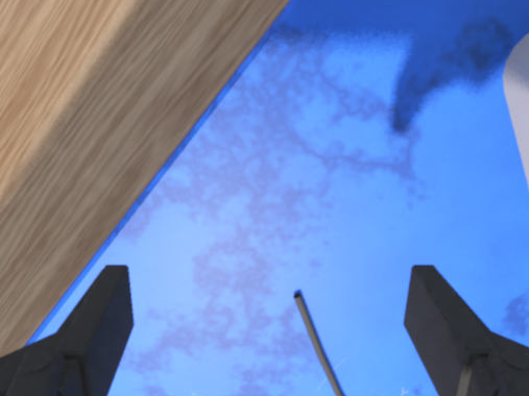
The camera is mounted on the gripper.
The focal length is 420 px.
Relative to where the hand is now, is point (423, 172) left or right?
Aligning the TCP with point (423, 172) requires a shift to the right.

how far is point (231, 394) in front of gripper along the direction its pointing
The approach-axis offset between the TCP and point (231, 394) is 5.9 cm.

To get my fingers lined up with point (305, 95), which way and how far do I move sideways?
The lateral offset of point (305, 95) from the gripper fingertips is 1.6 cm to the right.

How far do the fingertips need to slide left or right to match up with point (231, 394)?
The left-right offset of point (231, 394) with respect to the end effector is 1.5 cm to the left.

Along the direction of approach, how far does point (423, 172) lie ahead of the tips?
Projected onto the approach axis, the distance from the fingertips to point (423, 172) comes to 6.2 cm.

